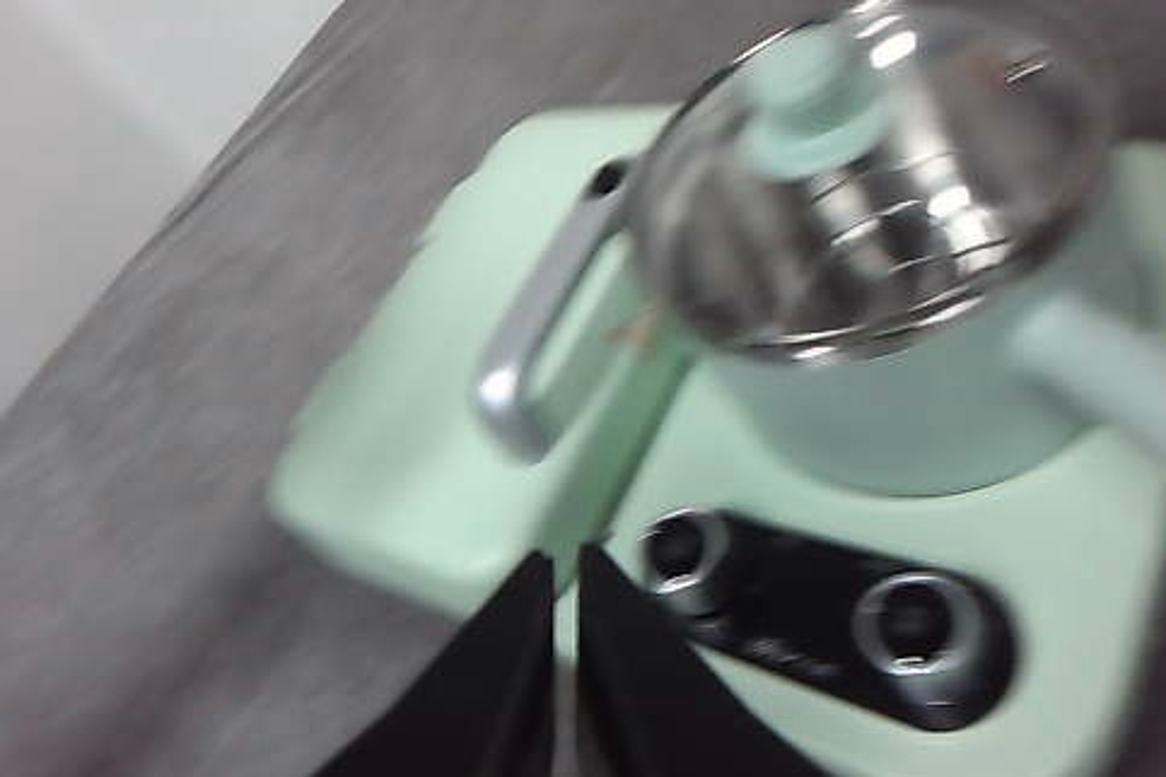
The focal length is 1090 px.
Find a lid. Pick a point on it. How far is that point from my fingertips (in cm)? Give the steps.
Where the fingertips would meet: at (568, 585), depth ≈ 12.3 cm
Lid: at (892, 170), depth ≈ 35.5 cm
Forward = object depth - fingertip depth = 35.5 - 12.3 = 23.2 cm
Right of the fingertips ≈ 10.7 cm
Down from the fingertips ≈ -8.0 cm
Straight-line distance = √(forward² + right² + down²) = √(23.2² + 10.7² + (-8.0)²) = 26.8 cm
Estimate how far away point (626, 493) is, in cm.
42.7
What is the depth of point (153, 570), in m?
0.641
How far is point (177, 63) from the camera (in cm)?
133.2
